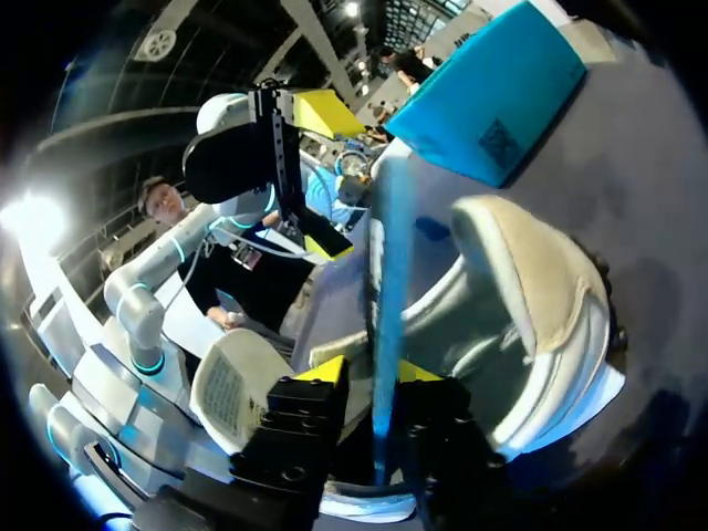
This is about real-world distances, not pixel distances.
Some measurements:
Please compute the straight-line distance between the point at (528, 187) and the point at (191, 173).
Close to 306 millimetres.
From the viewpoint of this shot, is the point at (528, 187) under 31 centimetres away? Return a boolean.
true
